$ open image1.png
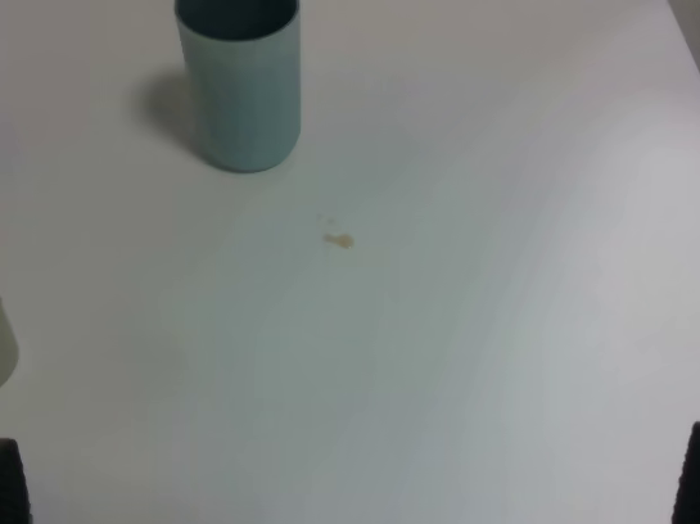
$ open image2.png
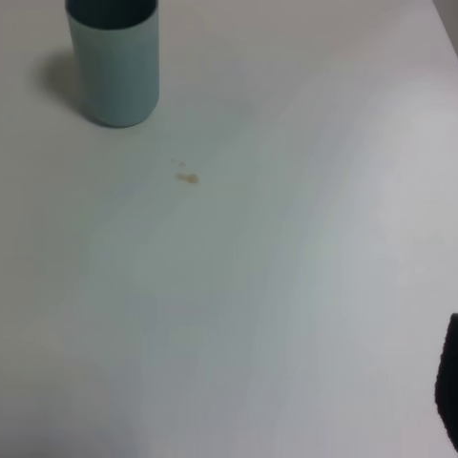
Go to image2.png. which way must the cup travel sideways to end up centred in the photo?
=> right
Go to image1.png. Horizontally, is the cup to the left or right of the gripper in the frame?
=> left
